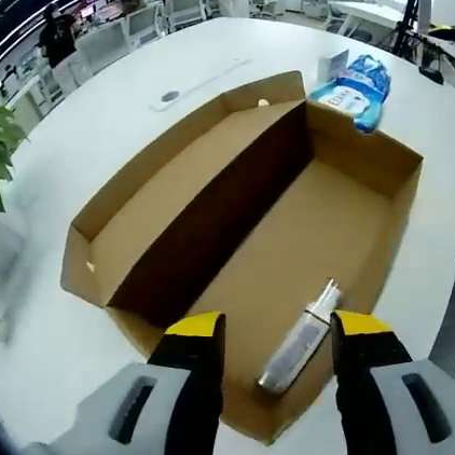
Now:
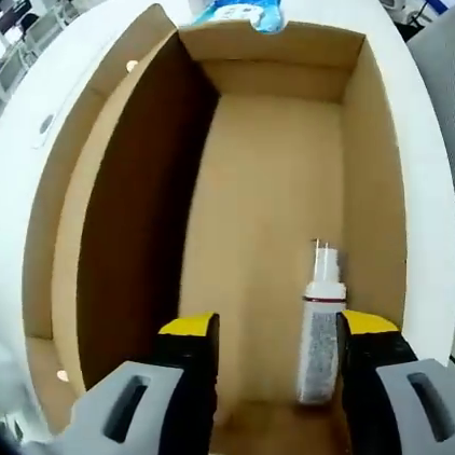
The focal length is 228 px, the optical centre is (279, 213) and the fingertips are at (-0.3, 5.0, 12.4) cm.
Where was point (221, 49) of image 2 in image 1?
[328, 127]
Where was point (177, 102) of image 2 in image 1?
[284, 150]
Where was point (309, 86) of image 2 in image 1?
[375, 179]
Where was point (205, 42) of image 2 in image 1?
[320, 118]
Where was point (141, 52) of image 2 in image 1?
[274, 99]
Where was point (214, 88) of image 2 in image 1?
[311, 150]
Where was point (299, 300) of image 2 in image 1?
[299, 315]
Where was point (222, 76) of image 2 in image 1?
[321, 143]
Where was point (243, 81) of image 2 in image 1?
[333, 154]
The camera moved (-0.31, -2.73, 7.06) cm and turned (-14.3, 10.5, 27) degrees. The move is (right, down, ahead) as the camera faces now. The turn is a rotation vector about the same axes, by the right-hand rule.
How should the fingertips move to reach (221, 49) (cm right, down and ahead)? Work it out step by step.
In image 1: (328, 127)
Lens distortion: too large to triangulate
Depth ≈ 14.6 cm
Right of the camera ≈ -4.8 cm
Down from the camera ≈ -13.4 cm
Offset = (right, down, depth) − fingertips = (-4.8, -13.4, 14.6) − (-0.3, 5.0, 12.4) = (-4.5, -18.4, 2.2) cm
Would the fingertips close on that exact spot? no
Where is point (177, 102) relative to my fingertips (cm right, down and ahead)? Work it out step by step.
In image 1: (284, 150)
Lens distortion: too large to triangulate
Depth ≈ 15.5 cm
Right of the camera ≈ -8.3 cm
Down from the camera ≈ -8.9 cm
Offset = (right, down, depth) − fingertips = (-8.3, -8.9, 15.5) − (-0.3, 5.0, 12.4) = (-8.0, -13.9, 3.1) cm
Would the fingertips close on that exact spot? no
